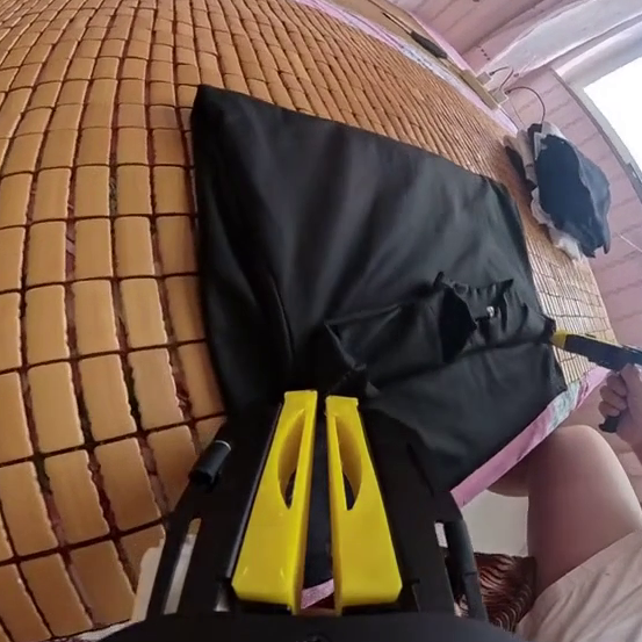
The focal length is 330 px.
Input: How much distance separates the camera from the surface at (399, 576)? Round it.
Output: Roughly 5 cm
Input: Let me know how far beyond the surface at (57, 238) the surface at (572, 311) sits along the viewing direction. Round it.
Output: Roughly 48 cm
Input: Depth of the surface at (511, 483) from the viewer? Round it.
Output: Roughly 52 cm
